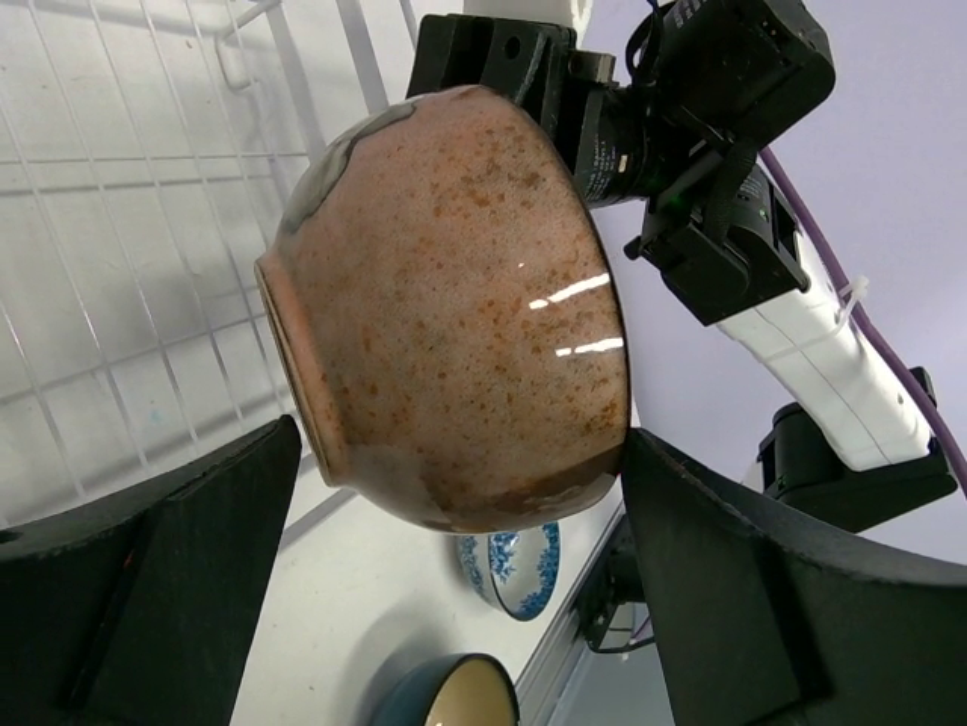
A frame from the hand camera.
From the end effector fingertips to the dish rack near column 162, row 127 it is 0.29 meters.
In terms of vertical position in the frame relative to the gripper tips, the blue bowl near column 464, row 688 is further down.
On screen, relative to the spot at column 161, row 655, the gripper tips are higher.
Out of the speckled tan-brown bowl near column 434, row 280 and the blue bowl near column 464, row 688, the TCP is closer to the speckled tan-brown bowl.
